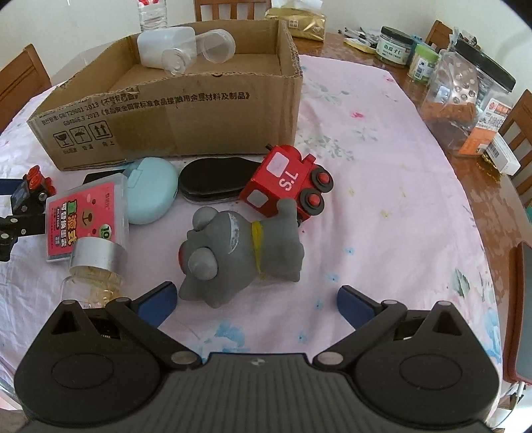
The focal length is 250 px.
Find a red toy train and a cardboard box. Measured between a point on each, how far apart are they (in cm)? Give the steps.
Red toy train: at (281, 176), depth ≈ 15.0 cm
Cardboard box: at (120, 110), depth ≈ 15.2 cm
Gap in the image plane ≈ 13.2 cm
Depth gap = 15.2 - 15.0 = 0.2 cm
Total distance = √(gap in the image plane² + depth gap²) = √(13.2² + 0.2²) = 13.2 cm
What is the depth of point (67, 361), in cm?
4.3
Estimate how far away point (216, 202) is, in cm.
18.2
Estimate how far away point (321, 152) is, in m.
0.21
